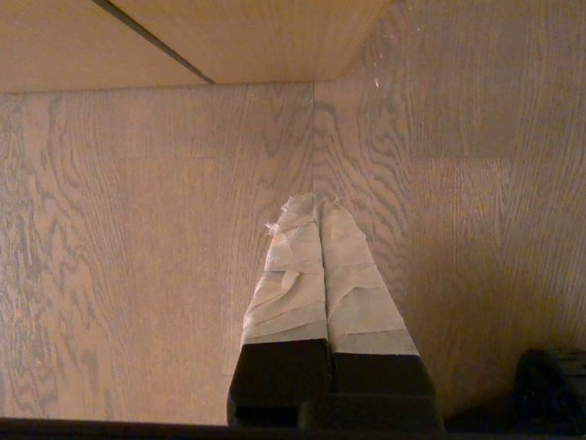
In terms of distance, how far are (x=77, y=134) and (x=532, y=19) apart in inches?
23.61

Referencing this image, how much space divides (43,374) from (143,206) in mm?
322

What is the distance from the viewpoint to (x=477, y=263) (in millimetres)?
560

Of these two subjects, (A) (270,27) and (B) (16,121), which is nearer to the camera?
(A) (270,27)

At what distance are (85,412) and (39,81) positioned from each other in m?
0.494

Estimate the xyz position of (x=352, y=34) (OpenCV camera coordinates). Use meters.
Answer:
(0.043, -0.135, 0.292)

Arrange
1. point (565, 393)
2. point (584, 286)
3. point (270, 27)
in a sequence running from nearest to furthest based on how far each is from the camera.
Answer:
point (270, 27) → point (565, 393) → point (584, 286)

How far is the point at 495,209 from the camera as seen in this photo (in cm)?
54.5

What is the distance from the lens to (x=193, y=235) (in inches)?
21.72

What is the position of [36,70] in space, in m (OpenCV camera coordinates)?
(-0.247, -0.144, 0.372)

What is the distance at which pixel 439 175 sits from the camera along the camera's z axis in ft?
1.760

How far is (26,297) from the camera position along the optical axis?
0.571 metres

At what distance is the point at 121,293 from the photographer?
0.569m

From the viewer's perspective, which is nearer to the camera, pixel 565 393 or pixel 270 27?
pixel 270 27

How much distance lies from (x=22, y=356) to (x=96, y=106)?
1.320ft

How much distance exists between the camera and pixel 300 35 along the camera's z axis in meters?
0.284

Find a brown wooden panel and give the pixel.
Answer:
(38, 43)

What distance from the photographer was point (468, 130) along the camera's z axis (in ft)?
1.724
